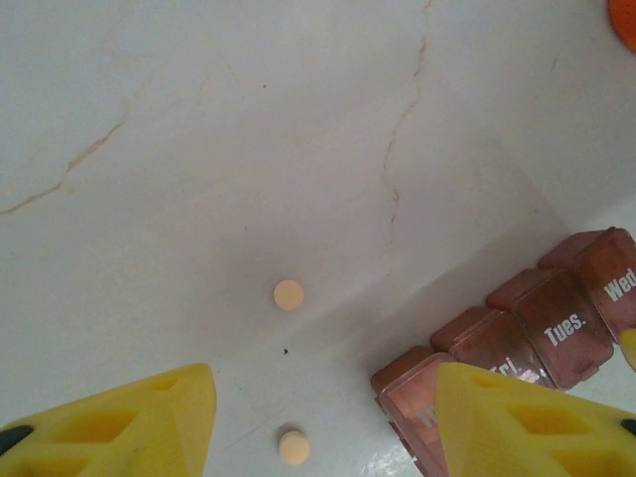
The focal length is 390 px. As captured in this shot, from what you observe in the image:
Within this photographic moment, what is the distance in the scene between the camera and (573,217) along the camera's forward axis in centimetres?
16.7

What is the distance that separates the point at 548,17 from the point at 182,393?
20.3 centimetres

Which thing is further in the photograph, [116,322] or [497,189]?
[497,189]

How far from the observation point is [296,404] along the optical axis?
147 mm

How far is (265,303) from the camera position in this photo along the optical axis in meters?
0.147

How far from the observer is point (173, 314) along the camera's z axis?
5.59 inches

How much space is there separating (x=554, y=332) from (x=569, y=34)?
5.15 inches

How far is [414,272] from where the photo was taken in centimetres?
15.6

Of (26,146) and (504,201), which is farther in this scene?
(504,201)

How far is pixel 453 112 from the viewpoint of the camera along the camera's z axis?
0.161 metres

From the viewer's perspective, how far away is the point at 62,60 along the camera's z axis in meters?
0.140

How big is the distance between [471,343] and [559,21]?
147mm

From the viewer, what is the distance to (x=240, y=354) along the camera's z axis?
14.5 centimetres

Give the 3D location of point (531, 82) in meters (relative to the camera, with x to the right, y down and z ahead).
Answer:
(0.092, -0.067, 0.167)

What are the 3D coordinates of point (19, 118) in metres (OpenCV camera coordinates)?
(-0.106, -0.042, 0.137)

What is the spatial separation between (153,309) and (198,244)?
0.092 ft

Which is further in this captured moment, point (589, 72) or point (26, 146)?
point (589, 72)

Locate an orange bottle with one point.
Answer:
(624, 10)
